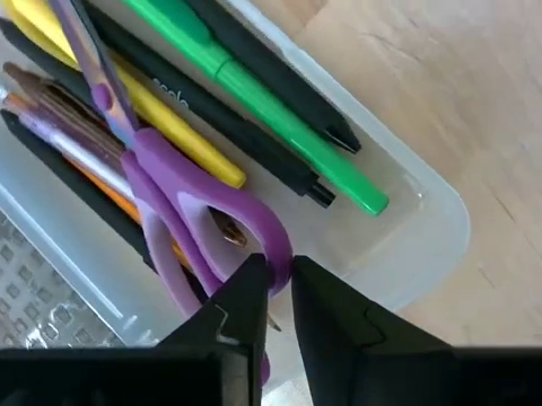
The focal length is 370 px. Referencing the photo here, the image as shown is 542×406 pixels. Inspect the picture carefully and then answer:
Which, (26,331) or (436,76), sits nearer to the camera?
(436,76)

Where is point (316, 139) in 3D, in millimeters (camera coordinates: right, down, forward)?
(16, -22, 130)

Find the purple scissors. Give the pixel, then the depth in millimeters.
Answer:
[192, 220], 121 millimeters

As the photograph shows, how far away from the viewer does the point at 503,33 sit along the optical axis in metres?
0.115

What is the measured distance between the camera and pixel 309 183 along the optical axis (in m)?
0.138

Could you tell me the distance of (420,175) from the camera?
0.135 meters

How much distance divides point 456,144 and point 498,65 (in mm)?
26

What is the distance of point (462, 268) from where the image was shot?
141 mm

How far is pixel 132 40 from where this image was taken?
0.465 feet

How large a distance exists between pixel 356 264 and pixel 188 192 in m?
0.076

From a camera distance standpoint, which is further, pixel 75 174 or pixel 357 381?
pixel 75 174

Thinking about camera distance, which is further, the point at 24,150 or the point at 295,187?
the point at 24,150

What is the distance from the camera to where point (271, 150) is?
13.7cm

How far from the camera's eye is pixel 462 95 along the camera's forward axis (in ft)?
0.404

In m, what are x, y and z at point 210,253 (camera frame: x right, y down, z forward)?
(-0.021, 0.017, 0.122)

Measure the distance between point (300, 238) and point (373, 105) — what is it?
0.198 ft

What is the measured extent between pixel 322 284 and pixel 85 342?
193 millimetres

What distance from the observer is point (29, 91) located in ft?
0.513
